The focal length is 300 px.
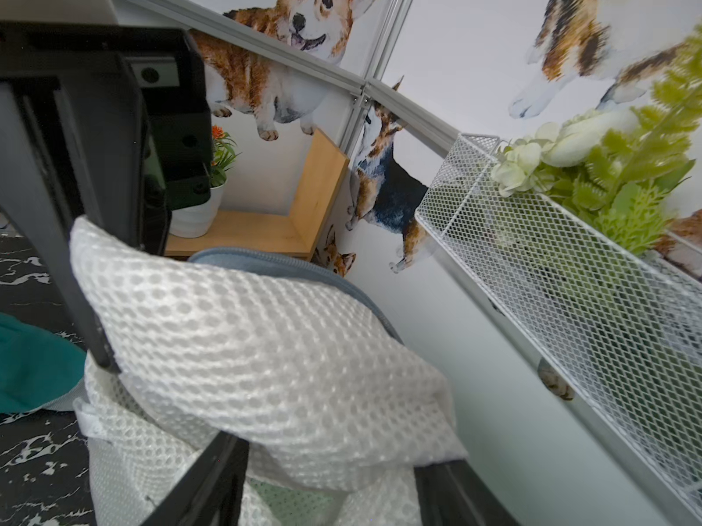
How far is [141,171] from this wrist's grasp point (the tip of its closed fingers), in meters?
0.110

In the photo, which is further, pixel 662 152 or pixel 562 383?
pixel 562 383

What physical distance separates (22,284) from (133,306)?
609 millimetres

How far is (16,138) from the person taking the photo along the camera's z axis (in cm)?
8.7

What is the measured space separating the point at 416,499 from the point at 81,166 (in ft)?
0.456

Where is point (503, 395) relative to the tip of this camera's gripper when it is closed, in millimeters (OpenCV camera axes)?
(232, 133, 359)

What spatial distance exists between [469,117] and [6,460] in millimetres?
748

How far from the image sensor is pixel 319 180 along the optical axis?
2.222 ft

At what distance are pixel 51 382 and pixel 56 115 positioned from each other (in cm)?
44.3

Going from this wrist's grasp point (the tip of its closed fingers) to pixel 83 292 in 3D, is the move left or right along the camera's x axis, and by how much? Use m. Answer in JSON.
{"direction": "left", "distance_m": 0.078}

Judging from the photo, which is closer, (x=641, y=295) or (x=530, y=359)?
(x=641, y=295)

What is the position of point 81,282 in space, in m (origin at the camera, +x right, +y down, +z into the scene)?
(-0.077, 0.005, 0.078)

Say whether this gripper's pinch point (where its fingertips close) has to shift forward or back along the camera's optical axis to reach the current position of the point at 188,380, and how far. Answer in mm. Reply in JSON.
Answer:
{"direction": "back", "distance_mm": 25}

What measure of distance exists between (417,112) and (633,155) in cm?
37.6

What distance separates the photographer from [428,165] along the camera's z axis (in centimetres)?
57.0

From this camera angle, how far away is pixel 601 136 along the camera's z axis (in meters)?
0.226

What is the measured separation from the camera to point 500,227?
0.326m

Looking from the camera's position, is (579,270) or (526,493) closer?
(579,270)

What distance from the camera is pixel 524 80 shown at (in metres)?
0.435

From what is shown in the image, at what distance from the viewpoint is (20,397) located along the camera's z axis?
1.106 feet

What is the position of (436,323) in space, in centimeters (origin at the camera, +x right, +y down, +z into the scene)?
(15.4, 10.4, 54.9)

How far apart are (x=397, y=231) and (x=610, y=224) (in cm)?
40.3

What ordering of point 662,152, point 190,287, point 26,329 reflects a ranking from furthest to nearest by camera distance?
point 26,329 → point 662,152 → point 190,287

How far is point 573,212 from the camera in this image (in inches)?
10.43

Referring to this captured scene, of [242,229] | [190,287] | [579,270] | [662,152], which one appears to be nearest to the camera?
[190,287]

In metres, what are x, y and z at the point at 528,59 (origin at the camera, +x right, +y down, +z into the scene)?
(0.244, -0.263, 0.430)

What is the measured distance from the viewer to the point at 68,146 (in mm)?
93
